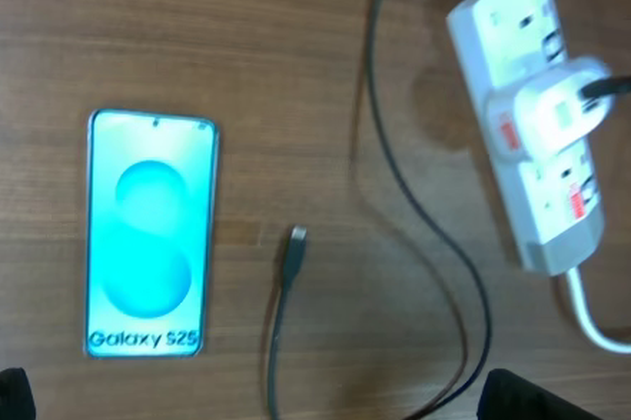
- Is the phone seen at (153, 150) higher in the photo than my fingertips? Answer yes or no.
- yes
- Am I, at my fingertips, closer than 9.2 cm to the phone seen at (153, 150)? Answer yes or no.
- no
